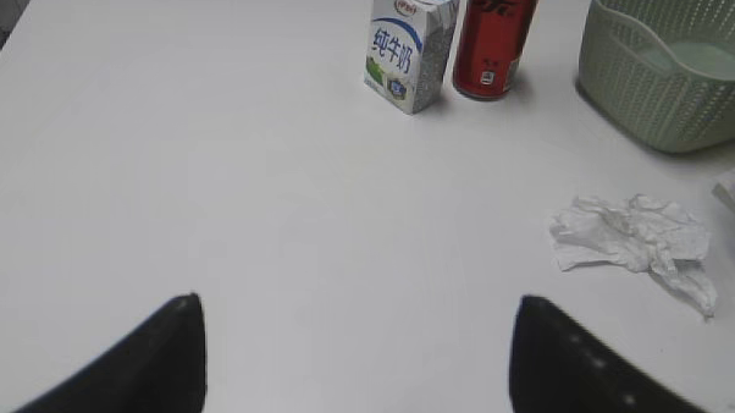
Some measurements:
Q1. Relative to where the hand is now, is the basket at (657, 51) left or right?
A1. Right

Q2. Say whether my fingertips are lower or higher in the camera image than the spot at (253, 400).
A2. Higher

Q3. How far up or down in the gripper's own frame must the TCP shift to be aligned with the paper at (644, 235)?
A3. Down 11.4cm

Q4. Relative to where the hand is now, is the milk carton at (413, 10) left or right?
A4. Right

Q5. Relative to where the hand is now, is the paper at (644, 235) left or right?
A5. Right

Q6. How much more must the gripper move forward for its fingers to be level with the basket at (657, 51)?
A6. 34.9cm

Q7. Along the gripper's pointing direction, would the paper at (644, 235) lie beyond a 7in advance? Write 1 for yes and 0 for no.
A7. 1

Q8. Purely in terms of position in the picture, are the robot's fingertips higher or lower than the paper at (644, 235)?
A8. Lower

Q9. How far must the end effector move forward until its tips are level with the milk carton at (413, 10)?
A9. 36.3cm

